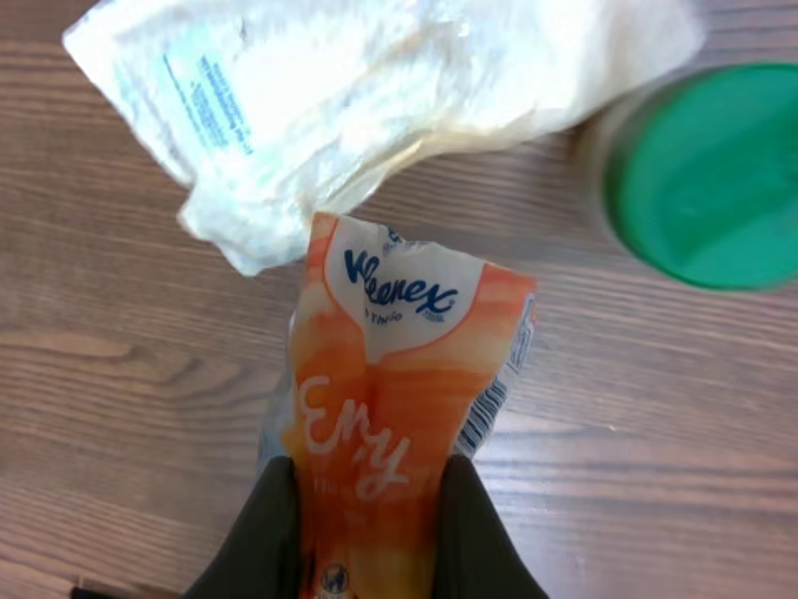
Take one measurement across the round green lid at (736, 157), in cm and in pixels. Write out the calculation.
Physical span ≈ 6.3 cm
Endpoints: (736, 67), (736, 288)
Span in pixels = 288 − 67 = 221 px
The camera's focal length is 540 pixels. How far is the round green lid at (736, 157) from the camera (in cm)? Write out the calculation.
Depth = focal length × physical span / span in pixels = 540 × 6.3 / 221 = 15.4 cm
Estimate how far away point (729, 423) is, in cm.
25.7
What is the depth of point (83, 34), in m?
0.26
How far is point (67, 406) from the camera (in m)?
0.35
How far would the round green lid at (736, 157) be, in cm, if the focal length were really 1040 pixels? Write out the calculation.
Depth = focal length × physical span / span in pixels = 1040 × 6.3 / 221 = 29.6 cm
